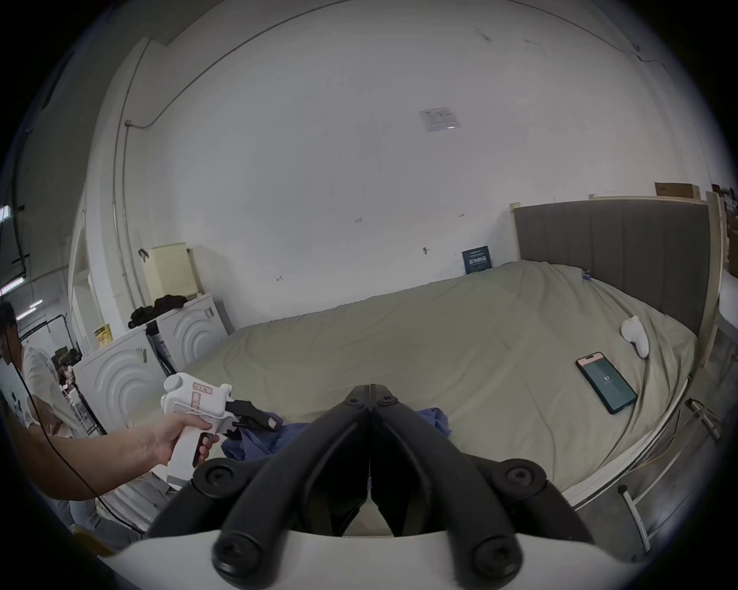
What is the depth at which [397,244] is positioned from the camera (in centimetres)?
128.4

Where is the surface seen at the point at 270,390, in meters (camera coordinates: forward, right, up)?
(0.585, -0.304, -0.293)

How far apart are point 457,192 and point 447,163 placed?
19.2cm

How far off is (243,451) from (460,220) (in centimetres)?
141.9

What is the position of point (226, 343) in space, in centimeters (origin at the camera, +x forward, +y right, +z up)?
(115.3, -88.4, -30.0)

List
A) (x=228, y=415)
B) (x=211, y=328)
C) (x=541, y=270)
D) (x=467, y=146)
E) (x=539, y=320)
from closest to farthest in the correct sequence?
(x=228, y=415) → (x=539, y=320) → (x=541, y=270) → (x=467, y=146) → (x=211, y=328)

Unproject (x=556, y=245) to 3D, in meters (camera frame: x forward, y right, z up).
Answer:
(0.713, 0.825, 0.221)

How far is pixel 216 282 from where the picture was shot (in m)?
1.531

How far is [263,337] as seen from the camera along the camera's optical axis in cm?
109.6

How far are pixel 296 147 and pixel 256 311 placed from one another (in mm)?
1220

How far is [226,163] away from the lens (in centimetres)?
123.9

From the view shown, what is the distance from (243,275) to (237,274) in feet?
0.195

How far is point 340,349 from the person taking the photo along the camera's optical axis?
2.417 ft

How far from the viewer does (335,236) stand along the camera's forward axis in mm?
1315

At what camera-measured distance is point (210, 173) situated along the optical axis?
4.174ft

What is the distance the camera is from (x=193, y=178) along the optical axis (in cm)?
129.4

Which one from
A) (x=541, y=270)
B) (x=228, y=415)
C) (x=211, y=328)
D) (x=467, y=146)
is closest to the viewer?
(x=228, y=415)

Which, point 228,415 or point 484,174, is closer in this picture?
point 228,415

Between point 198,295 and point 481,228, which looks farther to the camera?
point 198,295

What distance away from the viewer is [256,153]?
1.204 metres

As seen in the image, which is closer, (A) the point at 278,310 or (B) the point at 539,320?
(B) the point at 539,320

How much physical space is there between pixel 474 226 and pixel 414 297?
24.49 inches

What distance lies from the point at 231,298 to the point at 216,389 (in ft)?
4.899
